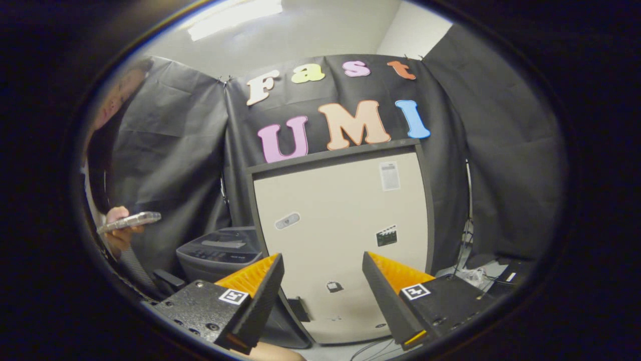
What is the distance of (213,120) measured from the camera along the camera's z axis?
30.12 inches

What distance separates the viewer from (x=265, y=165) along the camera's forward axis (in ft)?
1.011

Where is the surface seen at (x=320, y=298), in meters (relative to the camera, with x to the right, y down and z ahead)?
(-0.009, 0.297, 0.297)

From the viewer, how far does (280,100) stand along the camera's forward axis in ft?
2.759

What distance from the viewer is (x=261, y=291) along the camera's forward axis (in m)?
0.076

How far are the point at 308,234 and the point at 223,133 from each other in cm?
92.3

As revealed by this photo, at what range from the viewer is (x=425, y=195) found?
0.304 m

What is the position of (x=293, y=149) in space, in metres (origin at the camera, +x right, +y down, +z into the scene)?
(-0.163, -0.225, 0.835)

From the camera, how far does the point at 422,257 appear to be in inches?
11.51

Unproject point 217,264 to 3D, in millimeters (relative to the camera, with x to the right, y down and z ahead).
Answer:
(-273, 228, 306)

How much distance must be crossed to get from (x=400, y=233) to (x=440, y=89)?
1.210 m

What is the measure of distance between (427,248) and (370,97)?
89.5 cm

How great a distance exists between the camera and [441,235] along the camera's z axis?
2.473ft

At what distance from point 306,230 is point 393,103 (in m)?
0.909

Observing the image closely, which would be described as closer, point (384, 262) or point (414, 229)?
point (384, 262)

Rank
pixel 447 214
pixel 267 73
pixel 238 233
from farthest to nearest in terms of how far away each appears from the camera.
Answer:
pixel 267 73 → pixel 447 214 → pixel 238 233

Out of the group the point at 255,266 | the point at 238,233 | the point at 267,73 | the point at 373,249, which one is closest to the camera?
the point at 255,266

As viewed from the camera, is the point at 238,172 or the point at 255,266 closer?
the point at 255,266

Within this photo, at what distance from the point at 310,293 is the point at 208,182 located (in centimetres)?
80.5

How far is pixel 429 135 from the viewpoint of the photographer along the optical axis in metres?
0.751

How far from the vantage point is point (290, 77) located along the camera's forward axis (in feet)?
2.759

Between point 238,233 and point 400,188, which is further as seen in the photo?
point 238,233

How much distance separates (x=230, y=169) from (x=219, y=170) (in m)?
0.078
